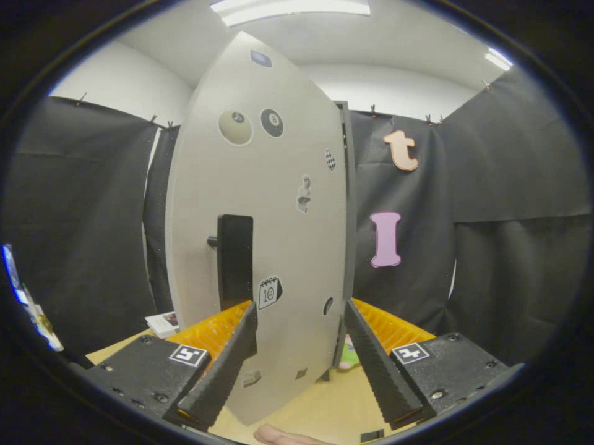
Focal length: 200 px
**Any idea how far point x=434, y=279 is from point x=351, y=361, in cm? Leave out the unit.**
71.0

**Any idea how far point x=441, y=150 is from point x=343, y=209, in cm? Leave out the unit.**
99.0

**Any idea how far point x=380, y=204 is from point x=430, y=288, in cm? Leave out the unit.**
61.7

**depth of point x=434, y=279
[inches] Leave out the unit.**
35.1

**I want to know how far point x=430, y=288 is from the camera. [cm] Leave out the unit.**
89.4

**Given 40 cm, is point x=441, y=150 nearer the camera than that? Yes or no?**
No

